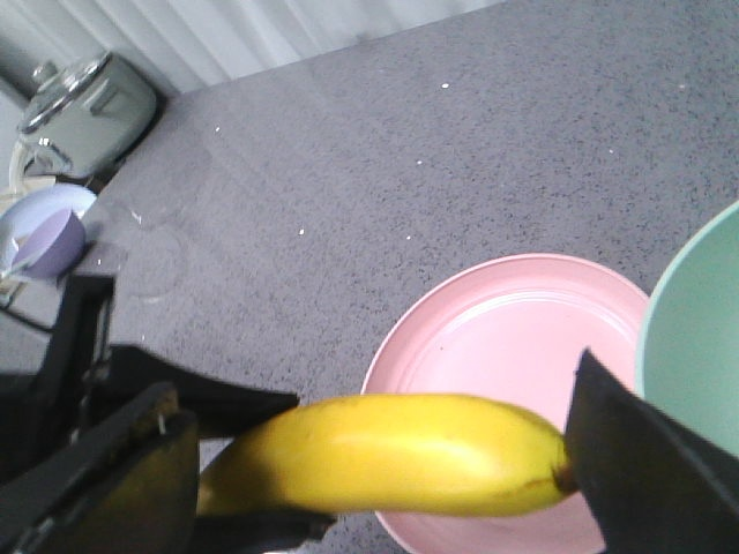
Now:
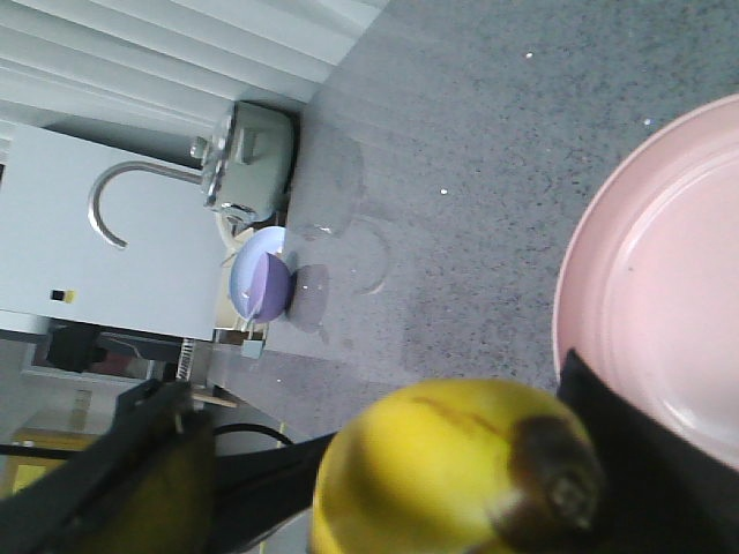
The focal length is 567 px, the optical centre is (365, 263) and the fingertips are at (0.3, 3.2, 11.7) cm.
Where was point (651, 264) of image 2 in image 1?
[458, 349]
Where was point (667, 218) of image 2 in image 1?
[482, 321]
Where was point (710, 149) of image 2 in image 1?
[527, 284]
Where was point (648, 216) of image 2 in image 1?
[468, 314]
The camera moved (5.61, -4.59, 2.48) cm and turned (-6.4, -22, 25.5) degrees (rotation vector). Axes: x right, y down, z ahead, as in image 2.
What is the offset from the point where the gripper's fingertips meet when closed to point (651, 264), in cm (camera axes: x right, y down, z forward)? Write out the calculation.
Same point in image 1: (458, 349)
Lens distortion: small
Corrected for the turn = (458, 349) rotated by (6.4, 22, -25.5) degrees = (720, 186)
Disparity in y = 186 − 264 = -78 px
Pixels from centre = 186 − 263 = -77 px
Depth = (focal length × move down − pixels from centre × move ahead) / disparity = (567 × (-4.59) − (-77) × 2.48) / (-78) = (-2602.53 − (-190.96)) / (-78) = -2411.57 / (-78) = 30.9 cm
Right of the camera ≈ 15.4 cm
Down from the camera ≈ 0.1 cm
Offset = (right, down, depth) − fingertips = (15.4, 0.1, 30.9) − (0.3, 3.2, 11.7) = (15.1, -3.1, 19.2) cm
Between the fingers? no
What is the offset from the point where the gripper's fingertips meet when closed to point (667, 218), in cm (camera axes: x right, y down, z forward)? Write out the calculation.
Same point in image 1: (482, 321)
Lens distortion: small
Corrected for the turn = (482, 321) rotated by (6.4, 22, -25.5) degrees = (737, 143)
Disparity in y = 143 − 218 = -75 px
Pixels from centre = 143 − 263 = -120 px
Depth = (focal length × move down − pixels from centre × move ahead) / disparity = (567 × (-4.59) − (-120) × 2.48) / (-75) = (-2602.53 − (-297.6)) / (-75) = -2304.93 / (-75) = 30.7 cm
Right of the camera ≈ 16.2 cm
Down from the camera ≈ -2.4 cm
Offset = (right, down, depth) − fingertips = (16.2, -2.4, 30.7) − (0.3, 3.2, 11.7) = (15.9, -5.6, 19.0) cm
Between the fingers? no
